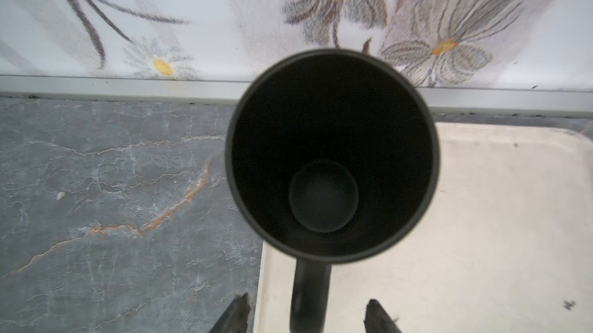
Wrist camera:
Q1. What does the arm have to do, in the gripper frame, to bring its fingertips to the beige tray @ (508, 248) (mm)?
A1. 159 mm right, then 32 mm down, then 68 mm forward

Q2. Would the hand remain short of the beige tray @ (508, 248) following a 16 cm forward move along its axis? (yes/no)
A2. no

